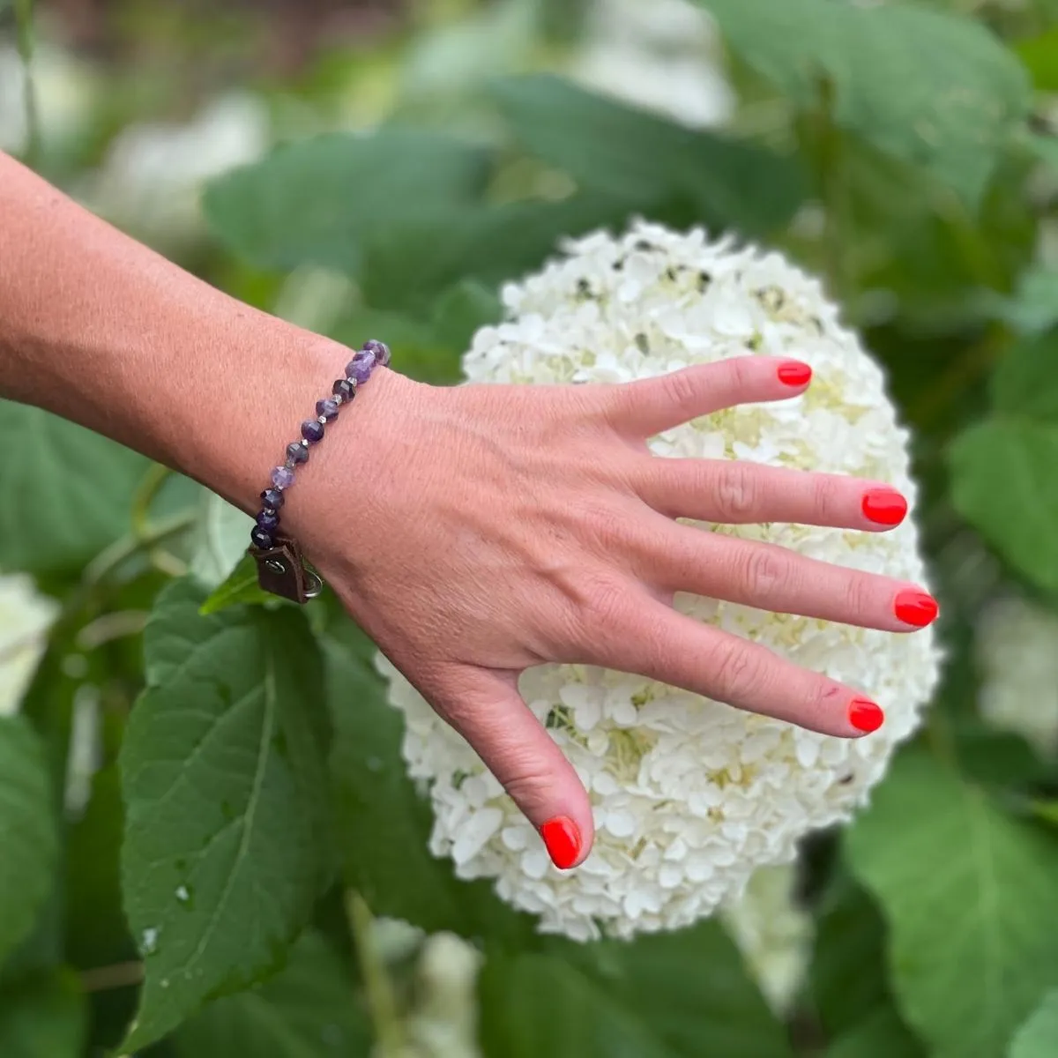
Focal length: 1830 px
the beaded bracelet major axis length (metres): 0.07
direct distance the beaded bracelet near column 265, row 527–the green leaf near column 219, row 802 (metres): 0.11
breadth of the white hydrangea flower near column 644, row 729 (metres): 0.16
